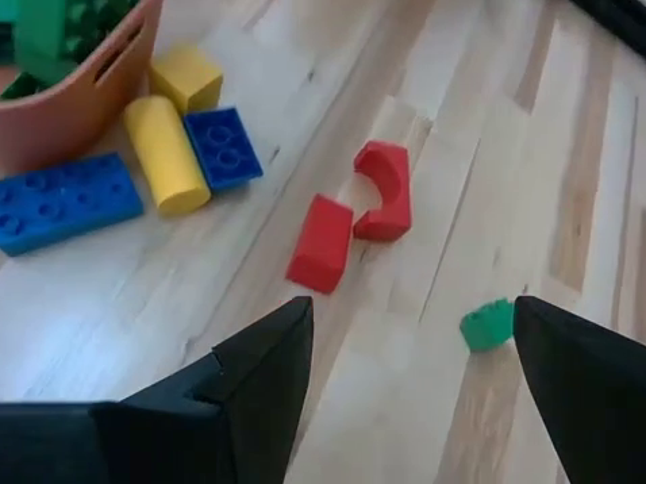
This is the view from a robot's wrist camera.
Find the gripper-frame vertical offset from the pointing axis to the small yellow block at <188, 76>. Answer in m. Move the gripper 0.061 m up.
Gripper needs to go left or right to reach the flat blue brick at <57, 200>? For the flat blue brick at <57, 200>, it's left.
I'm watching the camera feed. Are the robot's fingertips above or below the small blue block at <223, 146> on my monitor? The robot's fingertips appear below the small blue block at <223, 146> in the photo.
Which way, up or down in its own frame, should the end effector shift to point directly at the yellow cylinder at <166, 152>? Move up.
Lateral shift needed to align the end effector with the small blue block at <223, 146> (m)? 0.098 m to the left or so.
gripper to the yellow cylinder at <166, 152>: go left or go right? Confirmed: left.
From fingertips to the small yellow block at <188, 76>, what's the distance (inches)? About 8.6 in.
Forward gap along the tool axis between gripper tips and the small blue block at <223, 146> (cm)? About 16.5 cm.
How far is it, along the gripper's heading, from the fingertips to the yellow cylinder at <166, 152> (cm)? Still 14.1 cm.
